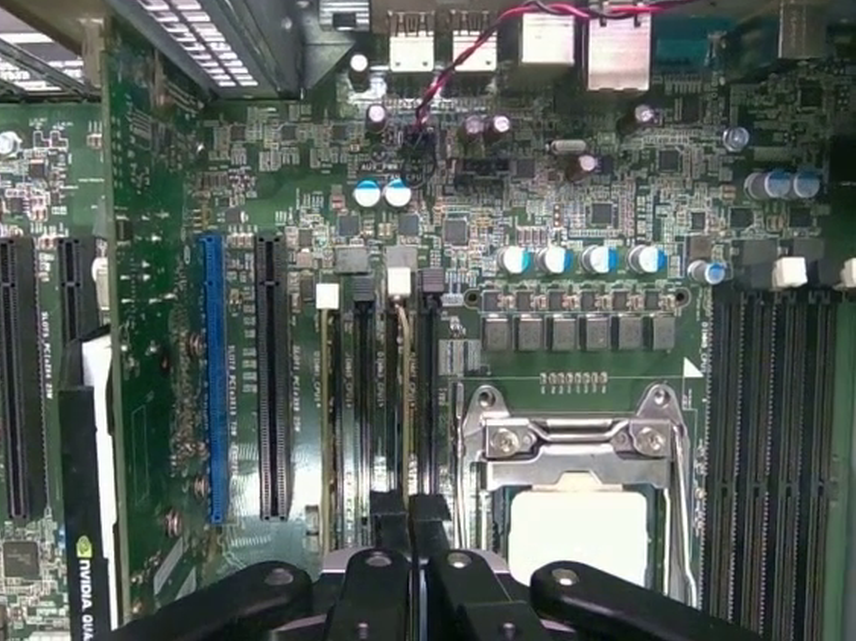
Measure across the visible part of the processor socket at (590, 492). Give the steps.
Real size ≈ 7.3 cm
Edges: (458, 491), (689, 493)
Size in pixels = √((689 − 458)² + (493 − 491)²) = 231 px
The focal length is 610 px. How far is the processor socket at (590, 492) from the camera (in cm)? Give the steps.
Depth = focal length × real size ÷ size in pixels = 610 × 7.3 ÷ 231 = 19.3 cm
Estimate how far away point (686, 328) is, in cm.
19.2
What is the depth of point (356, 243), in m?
0.19
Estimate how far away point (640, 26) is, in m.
0.16
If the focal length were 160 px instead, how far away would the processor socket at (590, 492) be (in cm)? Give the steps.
Depth = focal length × real size ÷ size in pixels = 160 × 7.3 ÷ 231 = 5.1 cm
